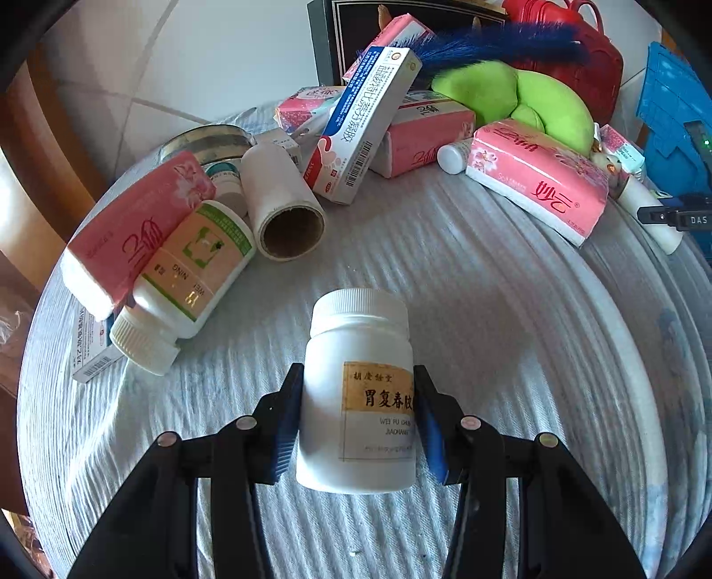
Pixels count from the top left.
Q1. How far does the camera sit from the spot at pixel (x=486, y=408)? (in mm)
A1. 119

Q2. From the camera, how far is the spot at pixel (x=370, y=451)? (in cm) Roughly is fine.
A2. 8

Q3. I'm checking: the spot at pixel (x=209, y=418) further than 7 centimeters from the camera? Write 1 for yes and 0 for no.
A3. 1

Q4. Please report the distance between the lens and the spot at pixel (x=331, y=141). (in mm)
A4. 175

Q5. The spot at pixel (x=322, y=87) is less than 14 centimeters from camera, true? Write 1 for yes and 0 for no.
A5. 0

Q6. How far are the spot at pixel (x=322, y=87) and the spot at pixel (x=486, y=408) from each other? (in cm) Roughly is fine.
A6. 36

